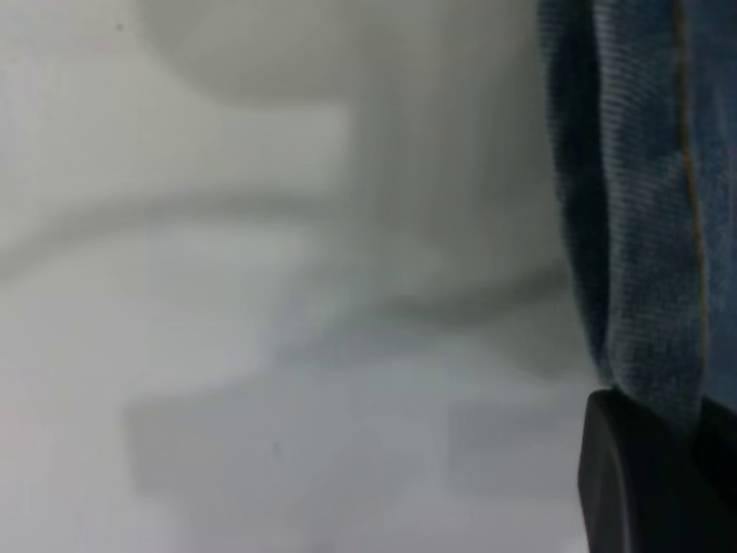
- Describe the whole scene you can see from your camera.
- Most of the view is a pale, smooth surface with soft, blurry shadows or reflections across it. On the right, a piece of dark blue denim-like fabric with a line of orange-brown stitching hangs into view. Its lower end meets a black part at the bottom right, which is probably your gripper.
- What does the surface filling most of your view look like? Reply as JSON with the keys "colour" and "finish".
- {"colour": "white or pale grey", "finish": "smooth and slightly glossy"}
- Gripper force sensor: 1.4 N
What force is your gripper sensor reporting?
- The gripper force sensor is reporting 1.4 N.
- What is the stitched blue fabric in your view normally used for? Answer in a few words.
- Making clothes such as jeans
- Depth to the spot at pixel (439,523), please. Report lengths in cm.
- Around 16.0 centimetres.
